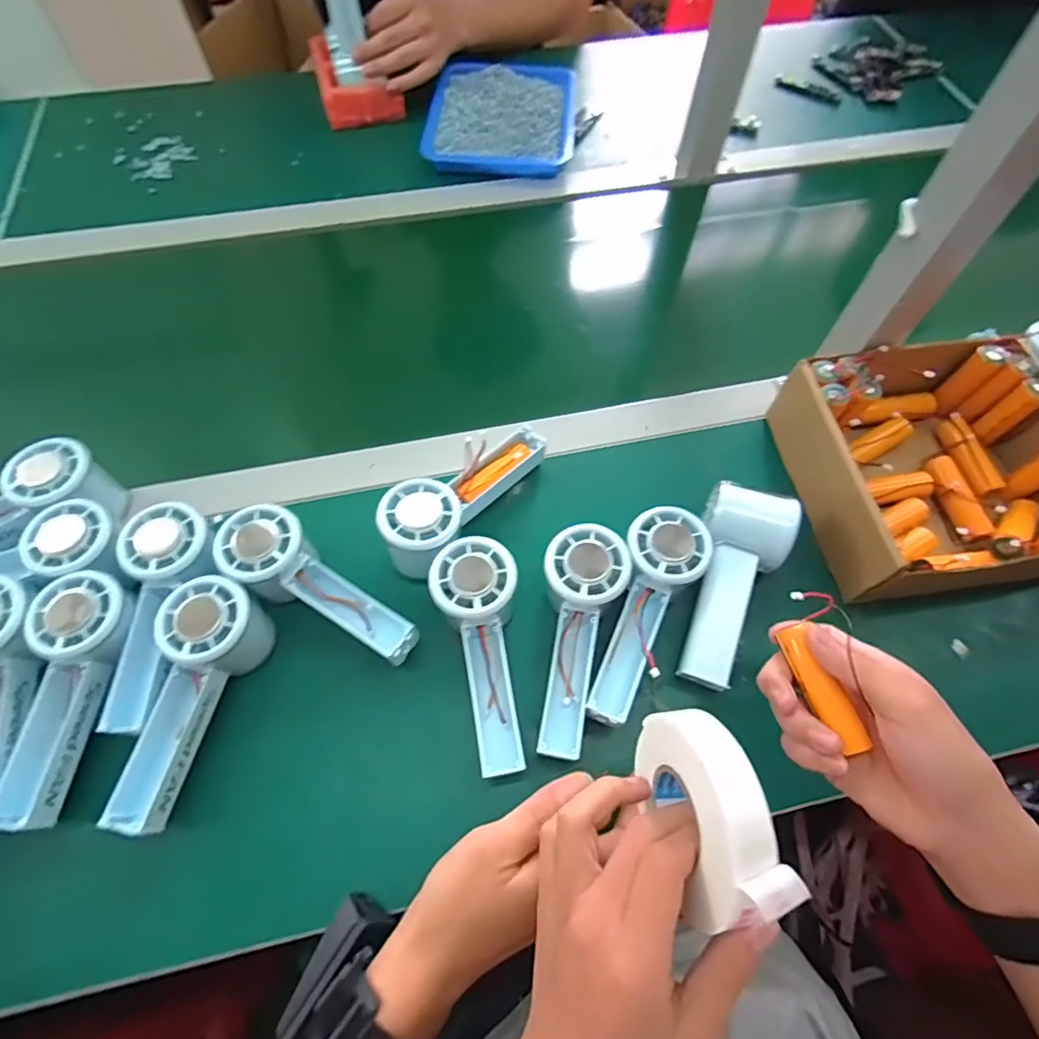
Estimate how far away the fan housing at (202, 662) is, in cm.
36.4
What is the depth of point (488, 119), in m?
0.686
